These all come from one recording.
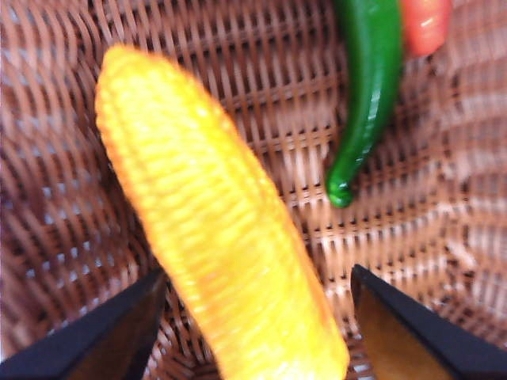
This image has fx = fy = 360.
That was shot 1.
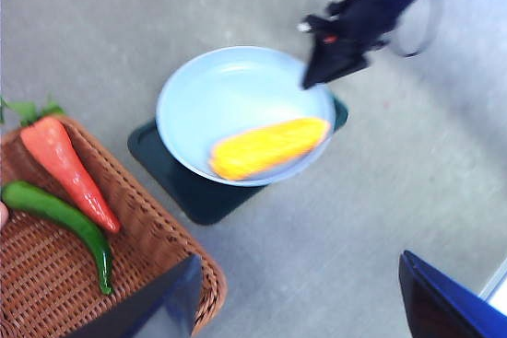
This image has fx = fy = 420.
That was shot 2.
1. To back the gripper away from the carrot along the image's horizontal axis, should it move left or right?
right
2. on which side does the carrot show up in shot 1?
right
